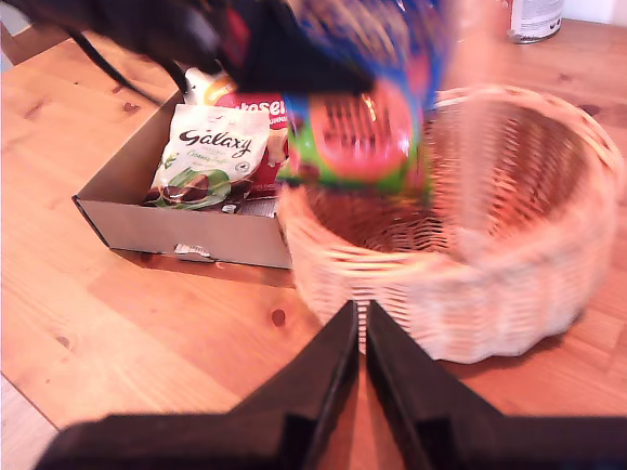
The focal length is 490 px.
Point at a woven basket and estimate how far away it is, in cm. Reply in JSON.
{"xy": [490, 270], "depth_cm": 25.2}
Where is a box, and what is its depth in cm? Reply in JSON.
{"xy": [184, 234], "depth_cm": 41.8}
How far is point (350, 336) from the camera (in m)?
0.107
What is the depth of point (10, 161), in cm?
61.1
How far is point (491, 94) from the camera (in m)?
0.367
